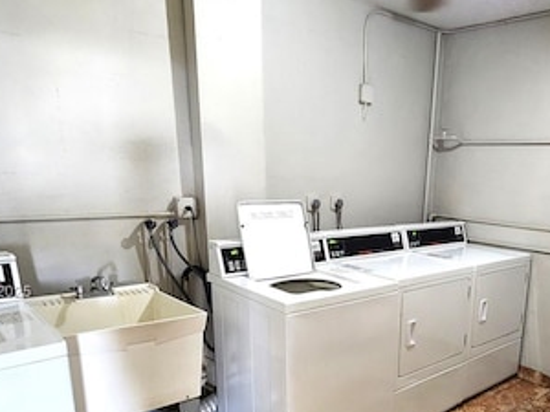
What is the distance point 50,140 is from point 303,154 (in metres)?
1.21

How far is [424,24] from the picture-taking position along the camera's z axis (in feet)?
10.5

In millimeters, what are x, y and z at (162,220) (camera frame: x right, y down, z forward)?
(-493, 99, 2409)

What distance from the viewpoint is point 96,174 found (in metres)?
2.29

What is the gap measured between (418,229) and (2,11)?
7.03 ft

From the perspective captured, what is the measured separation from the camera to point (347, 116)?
9.69 feet

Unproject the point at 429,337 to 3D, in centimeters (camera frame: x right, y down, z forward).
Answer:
(78, 66, 215)

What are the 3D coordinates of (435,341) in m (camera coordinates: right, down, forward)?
(0.82, 0.69, 2.18)

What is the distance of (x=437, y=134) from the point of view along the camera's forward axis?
3316mm

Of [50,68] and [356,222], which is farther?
[356,222]

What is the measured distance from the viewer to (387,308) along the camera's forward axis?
196 centimetres

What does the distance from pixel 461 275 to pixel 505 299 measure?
1.75 ft

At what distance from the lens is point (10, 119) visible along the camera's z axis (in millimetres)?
2141

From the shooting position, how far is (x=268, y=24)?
266 cm

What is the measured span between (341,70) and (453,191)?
113 cm

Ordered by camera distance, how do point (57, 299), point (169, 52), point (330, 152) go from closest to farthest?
point (57, 299) < point (169, 52) < point (330, 152)

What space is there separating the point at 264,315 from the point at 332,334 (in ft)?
0.91

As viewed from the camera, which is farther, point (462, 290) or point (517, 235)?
point (517, 235)

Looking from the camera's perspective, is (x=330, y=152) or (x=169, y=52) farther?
(x=330, y=152)

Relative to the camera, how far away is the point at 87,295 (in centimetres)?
214

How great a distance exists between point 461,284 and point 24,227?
196cm

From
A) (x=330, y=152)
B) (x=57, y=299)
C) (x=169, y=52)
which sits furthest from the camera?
(x=330, y=152)

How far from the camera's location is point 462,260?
244cm
